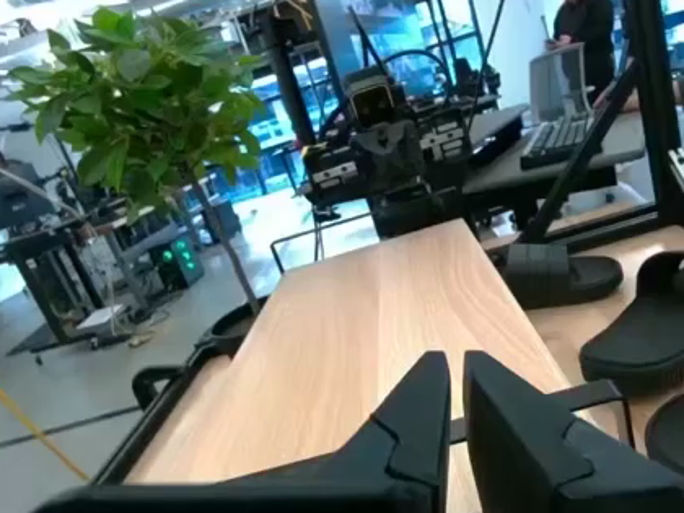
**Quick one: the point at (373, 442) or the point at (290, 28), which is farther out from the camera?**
the point at (290, 28)

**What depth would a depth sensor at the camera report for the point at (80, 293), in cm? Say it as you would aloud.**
three hundred ninety-four centimetres

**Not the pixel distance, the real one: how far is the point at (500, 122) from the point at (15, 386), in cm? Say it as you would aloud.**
three hundred fifty-seven centimetres

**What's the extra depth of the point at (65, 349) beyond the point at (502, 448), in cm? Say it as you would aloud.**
three hundred ninety-two centimetres

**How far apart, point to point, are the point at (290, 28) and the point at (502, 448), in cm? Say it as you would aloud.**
one hundred twenty-nine centimetres

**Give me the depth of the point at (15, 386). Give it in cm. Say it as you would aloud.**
three hundred fifty-seven centimetres

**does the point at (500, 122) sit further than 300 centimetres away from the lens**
nope

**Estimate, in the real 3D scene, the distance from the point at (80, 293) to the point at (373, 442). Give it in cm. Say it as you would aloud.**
four hundred thirty centimetres

